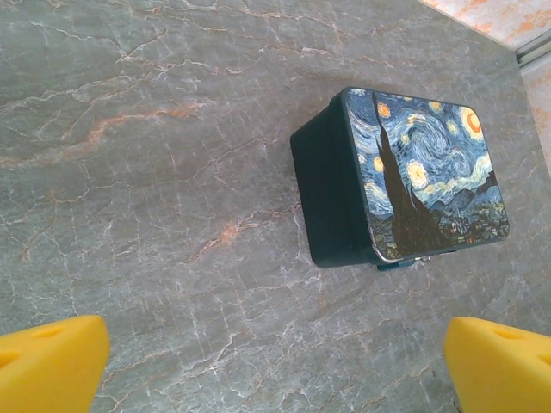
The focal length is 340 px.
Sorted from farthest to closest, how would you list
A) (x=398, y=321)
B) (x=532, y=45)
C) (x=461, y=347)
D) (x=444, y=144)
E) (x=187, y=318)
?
(x=532, y=45) → (x=398, y=321) → (x=444, y=144) → (x=187, y=318) → (x=461, y=347)

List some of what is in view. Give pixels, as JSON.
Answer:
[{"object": "padlock", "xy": [398, 264]}]

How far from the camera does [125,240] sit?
21.6 centimetres

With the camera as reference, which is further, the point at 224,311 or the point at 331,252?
the point at 331,252

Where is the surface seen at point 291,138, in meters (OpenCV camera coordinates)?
(0.018, -0.061, 0.301)

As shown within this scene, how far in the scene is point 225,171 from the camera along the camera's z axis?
10.36 inches

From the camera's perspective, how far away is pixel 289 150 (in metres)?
0.30

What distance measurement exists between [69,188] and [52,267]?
0.05 metres

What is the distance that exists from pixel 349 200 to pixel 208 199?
101mm

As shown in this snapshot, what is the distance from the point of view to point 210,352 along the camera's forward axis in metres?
0.23

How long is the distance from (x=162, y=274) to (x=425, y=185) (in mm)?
202

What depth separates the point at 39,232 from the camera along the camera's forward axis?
195mm

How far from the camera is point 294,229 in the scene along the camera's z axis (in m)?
0.28

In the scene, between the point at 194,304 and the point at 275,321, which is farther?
the point at 275,321

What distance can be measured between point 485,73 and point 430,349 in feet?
1.44

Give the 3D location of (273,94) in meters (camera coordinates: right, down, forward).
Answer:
(0.002, -0.102, 0.306)

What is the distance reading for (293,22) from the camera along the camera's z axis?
13.44 inches

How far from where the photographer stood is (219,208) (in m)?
0.25
